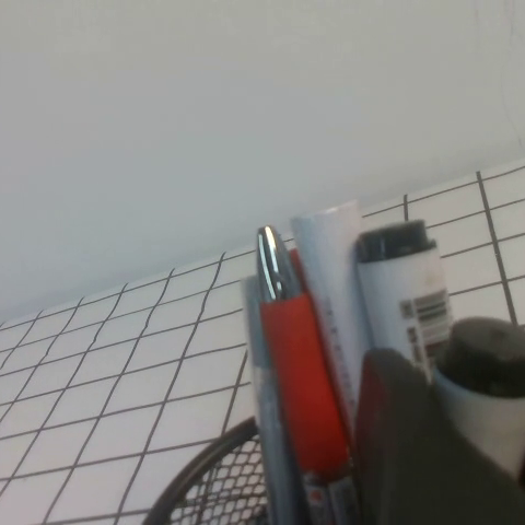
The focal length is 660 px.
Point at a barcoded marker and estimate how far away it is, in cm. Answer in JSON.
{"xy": [405, 294], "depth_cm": 12.3}
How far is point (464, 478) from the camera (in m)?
0.077
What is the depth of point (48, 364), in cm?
56.0
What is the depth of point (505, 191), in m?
0.442
